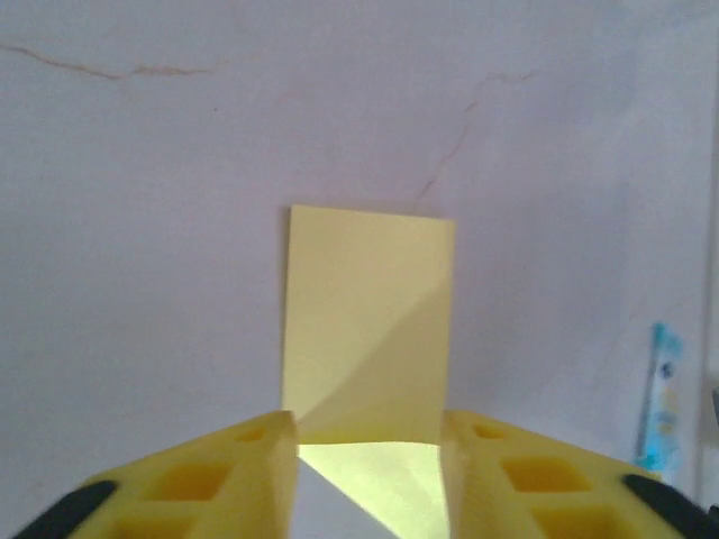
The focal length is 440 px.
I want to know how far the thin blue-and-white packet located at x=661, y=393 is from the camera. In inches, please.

Around 17.0 in.

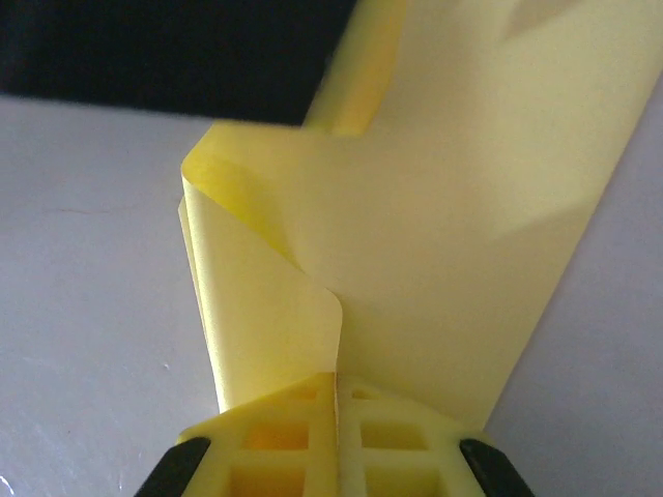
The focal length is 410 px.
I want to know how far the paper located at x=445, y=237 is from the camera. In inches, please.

Around 3.7 in.

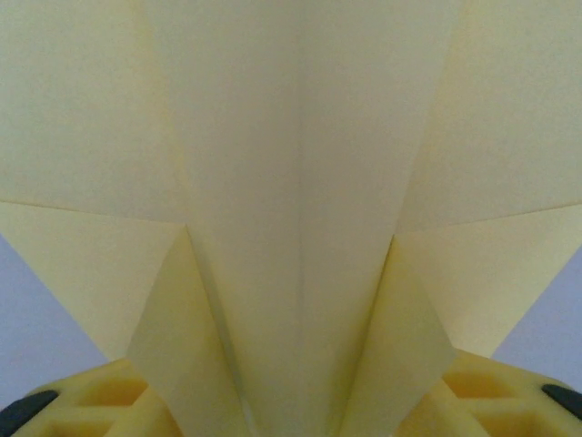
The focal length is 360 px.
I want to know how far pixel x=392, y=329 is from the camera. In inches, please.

Around 3.0 in.

